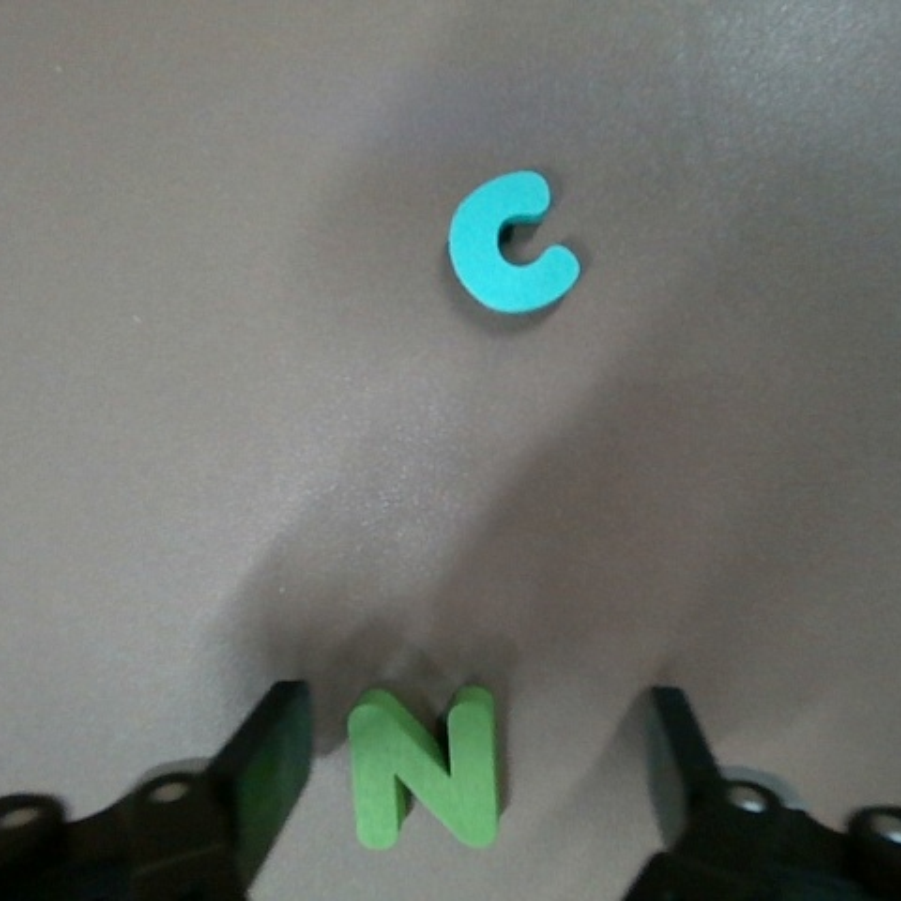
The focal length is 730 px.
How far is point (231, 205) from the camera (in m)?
0.14
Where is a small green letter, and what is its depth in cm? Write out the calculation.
Location: (395, 751)
Edge pixels: (354, 769), (497, 766)
Size in the image = sqrt((497 - 354)^2 + (769 - 766)^2) = 143 px
Physical size ≈ 2.9 cm
Distance from the camera = focal length * physical size / size in the image = 730 * 2.9 / 143 = 14.8 cm
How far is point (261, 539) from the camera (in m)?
0.15
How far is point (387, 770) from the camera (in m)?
0.15
